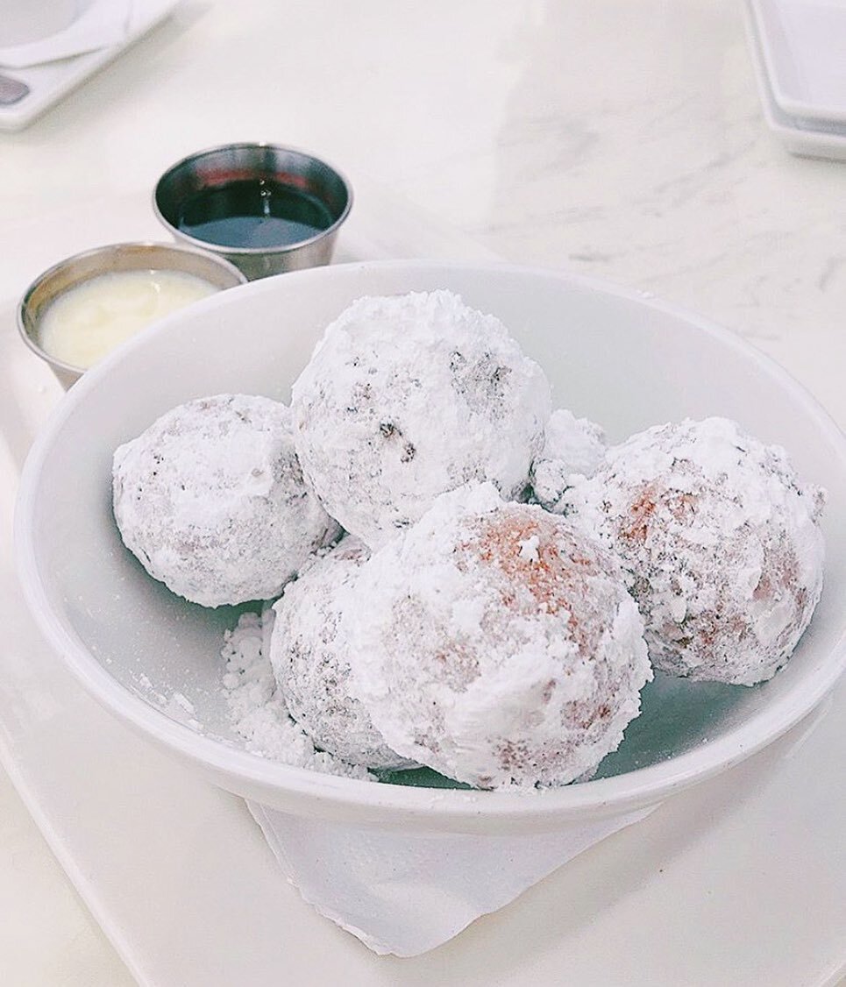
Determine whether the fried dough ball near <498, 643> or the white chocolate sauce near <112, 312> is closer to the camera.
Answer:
The fried dough ball
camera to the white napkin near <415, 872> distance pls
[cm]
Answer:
Around 34.4 centimetres
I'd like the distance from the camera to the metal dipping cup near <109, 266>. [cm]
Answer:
Around 47.5 centimetres
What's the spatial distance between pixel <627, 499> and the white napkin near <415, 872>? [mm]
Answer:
Around 86 millimetres
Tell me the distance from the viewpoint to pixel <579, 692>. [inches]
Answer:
Around 11.9 inches
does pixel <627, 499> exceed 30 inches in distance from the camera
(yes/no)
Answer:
No
